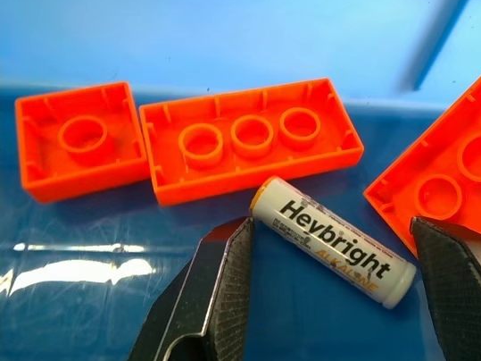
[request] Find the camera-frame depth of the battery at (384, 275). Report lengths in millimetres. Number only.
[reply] 97
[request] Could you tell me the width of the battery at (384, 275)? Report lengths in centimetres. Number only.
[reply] 1.3
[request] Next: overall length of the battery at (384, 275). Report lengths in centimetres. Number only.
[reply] 5.1
